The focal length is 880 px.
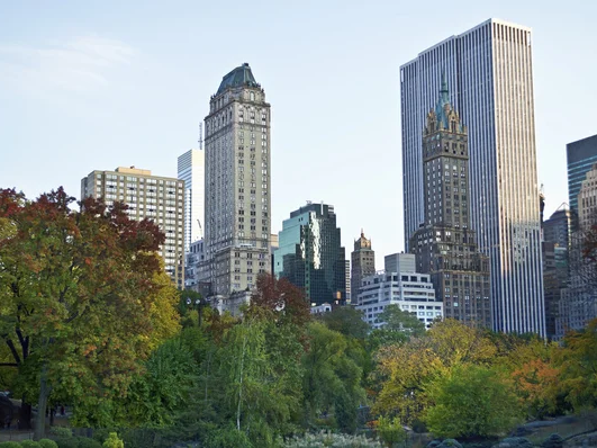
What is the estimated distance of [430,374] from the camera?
6361 cm

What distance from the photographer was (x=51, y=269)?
1870 inches

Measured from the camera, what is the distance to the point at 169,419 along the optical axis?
5028cm

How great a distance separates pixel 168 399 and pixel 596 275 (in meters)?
32.5

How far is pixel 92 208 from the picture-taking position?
50725 millimetres

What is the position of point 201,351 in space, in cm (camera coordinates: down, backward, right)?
(861, -5934, -652)

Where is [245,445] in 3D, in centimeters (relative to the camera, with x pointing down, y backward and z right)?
(1153, -4587, -276)

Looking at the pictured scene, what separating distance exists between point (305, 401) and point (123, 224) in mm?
19724

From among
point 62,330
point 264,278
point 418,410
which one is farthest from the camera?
point 264,278

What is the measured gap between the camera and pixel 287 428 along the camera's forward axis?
50.4 meters

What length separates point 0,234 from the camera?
48.7 metres

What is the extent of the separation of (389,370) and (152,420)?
24649 mm

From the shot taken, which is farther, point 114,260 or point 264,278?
point 264,278

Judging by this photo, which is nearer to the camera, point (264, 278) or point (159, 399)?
point (159, 399)

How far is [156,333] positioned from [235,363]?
20528 mm

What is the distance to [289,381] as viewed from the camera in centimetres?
5679

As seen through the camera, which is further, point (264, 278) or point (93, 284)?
point (264, 278)

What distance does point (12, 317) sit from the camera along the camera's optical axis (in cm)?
4769

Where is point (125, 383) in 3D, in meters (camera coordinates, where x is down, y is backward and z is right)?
(8.54, -47.20, -9.29)

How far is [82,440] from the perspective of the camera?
45.8 m

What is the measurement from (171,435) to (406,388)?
71.1ft

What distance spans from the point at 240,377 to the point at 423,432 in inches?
854

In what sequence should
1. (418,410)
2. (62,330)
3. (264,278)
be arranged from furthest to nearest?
(264,278) → (418,410) → (62,330)
